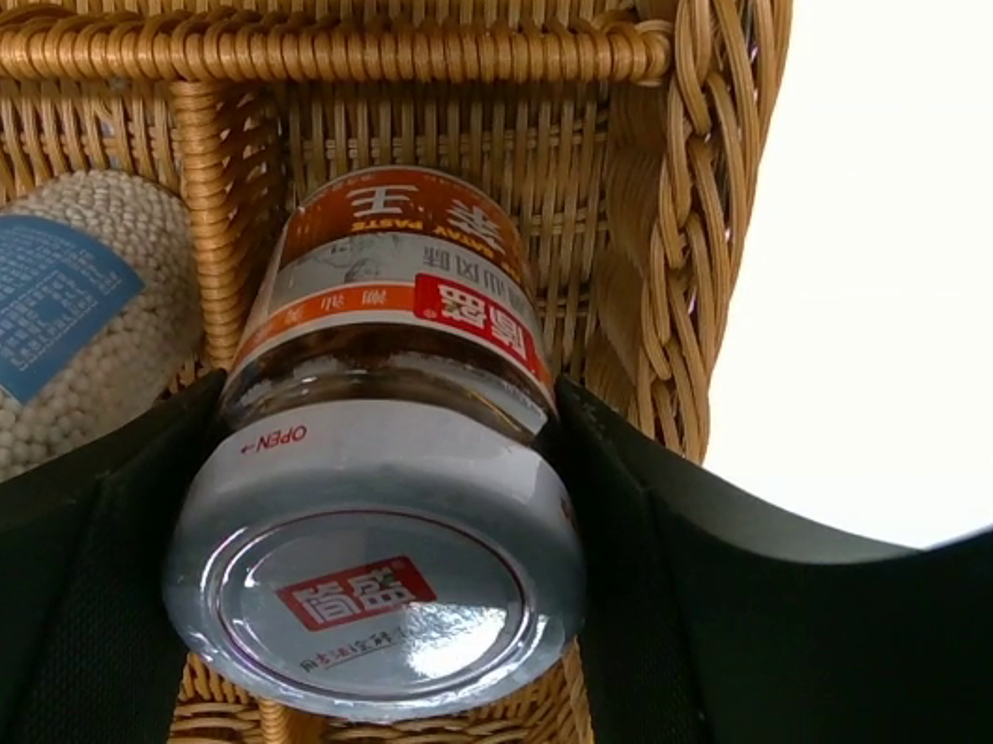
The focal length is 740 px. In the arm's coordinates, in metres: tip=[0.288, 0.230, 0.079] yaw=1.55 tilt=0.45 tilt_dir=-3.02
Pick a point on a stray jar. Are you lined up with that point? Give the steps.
Stray jar: pixel (374, 565)
Spot straight below the gripper: (392, 387)
Offset right in the image ~ 0.004 m
Offset up in the image ~ 0.010 m (measured parallel to the ground, though from here the point appears below the landing spot)
Image right, in the arm's axes = (cos(yaw), sin(yaw)) = (cos(1.55), sin(1.55)) = (0.021, 1.000)
Image up, in the arm's axes = (-sin(yaw), cos(yaw)) = (-1.000, 0.021)
Move = offset right * image right + offset up * image up = 0.004 * (0.021, 1.000) + 0.010 * (-1.000, 0.021) = (-0.010, 0.004) m
Goal = tip + move = (0.288, 0.230) + (-0.010, 0.004) = (0.278, 0.234) m
Distance to move = sqrt((-0.010)**2 + 0.004**2) = 0.011 m
Lined up (within 0.02 m)? 0.011 < 0.02, so yes
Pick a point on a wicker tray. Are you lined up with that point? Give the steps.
Wicker tray: pixel (561, 32)
Spot straight below the gripper: (392, 387)
Offset right in the image ~ 0.029 m
Offset up in the image ~ 0.068 m
Image right, in the arm's axes = (cos(yaw), sin(yaw)) = (cos(1.55), sin(1.55)) = (0.021, 1.000)
Image up, in the arm's axes = (-sin(yaw), cos(yaw)) = (-1.000, 0.021)
Move = offset right * image right + offset up * image up = 0.029 * (0.021, 1.000) + 0.068 * (-1.000, 0.021) = (-0.067, 0.030) m
Goal = tip + move = (0.288, 0.230) + (-0.067, 0.030) = (0.221, 0.260) m
Distance to move = sqrt((-0.067)**2 + 0.030**2) = 0.073 m
Lined up (within 0.02 m)? 0.073 >= 0.02, so no
